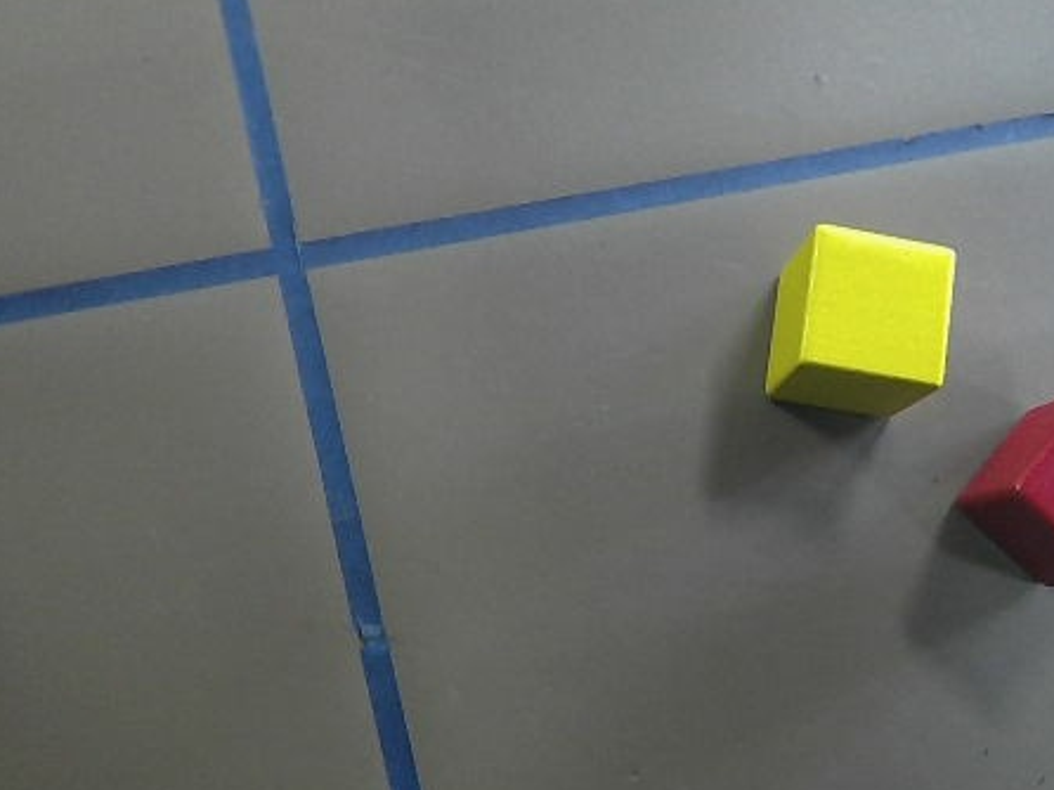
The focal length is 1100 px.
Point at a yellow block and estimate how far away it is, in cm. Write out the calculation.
Position in the image: (863, 299)
Edges: (851, 409), (873, 236)
Apparent size = √((873 − 851)² + (409 − 236)²) = 174 px
True size ≈ 6.1 cm
Depth = focal length × true size ÷ apparent size = 1100 × 6.1 ÷ 174 = 38.6 cm
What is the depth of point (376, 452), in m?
0.382
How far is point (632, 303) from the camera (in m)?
0.401
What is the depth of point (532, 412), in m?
0.391
